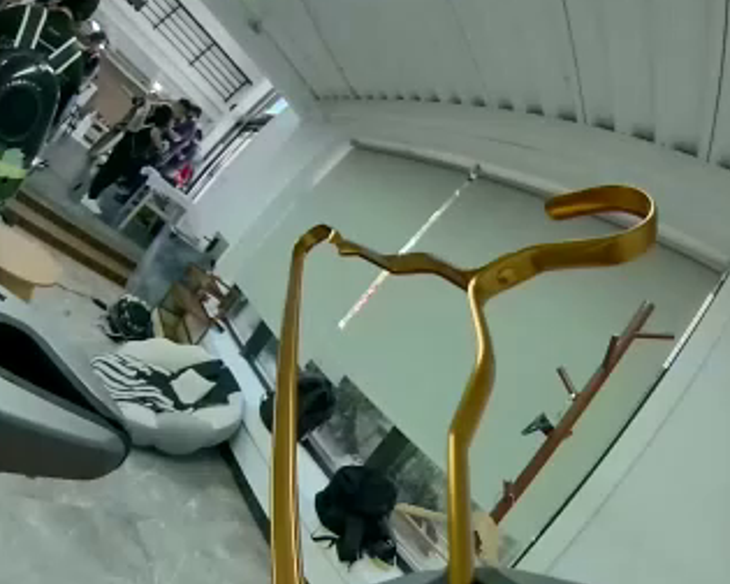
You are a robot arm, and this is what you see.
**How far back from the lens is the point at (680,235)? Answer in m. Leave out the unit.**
1.331

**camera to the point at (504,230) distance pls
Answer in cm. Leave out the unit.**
203.6

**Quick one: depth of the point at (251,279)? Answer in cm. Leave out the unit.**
343.8

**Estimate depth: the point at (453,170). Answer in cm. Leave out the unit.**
261.7

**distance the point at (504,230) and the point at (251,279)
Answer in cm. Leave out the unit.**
234.1

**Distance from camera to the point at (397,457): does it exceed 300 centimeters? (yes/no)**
No

